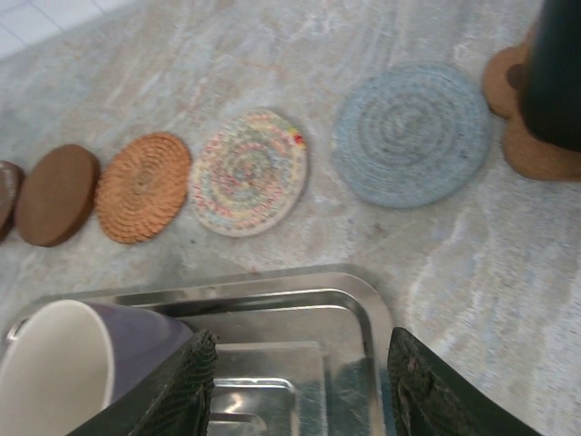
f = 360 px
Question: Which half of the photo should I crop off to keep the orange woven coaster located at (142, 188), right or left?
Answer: Right.

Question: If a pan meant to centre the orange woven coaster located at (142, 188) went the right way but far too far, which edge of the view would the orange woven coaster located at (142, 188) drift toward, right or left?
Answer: Right.

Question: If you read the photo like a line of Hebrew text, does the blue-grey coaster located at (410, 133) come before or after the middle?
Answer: Before.

